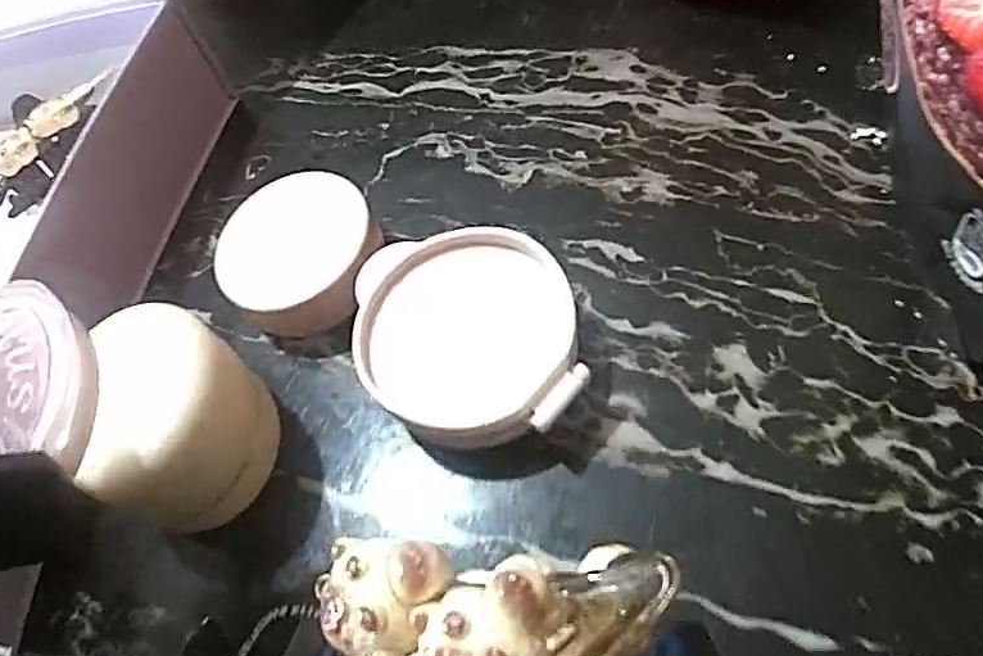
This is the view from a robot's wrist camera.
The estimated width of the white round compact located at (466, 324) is 2 in.
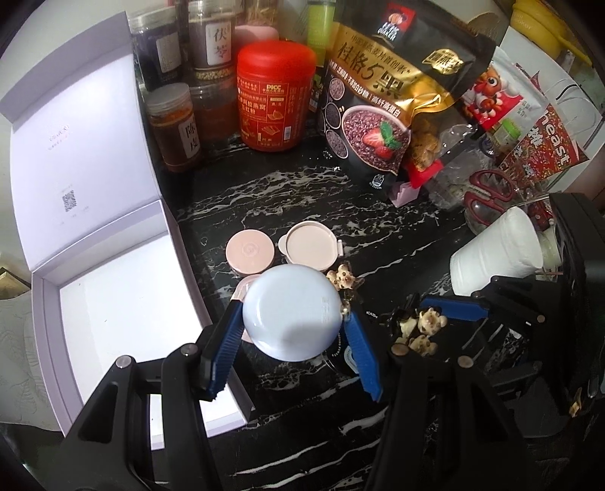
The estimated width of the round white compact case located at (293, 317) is 2 in.
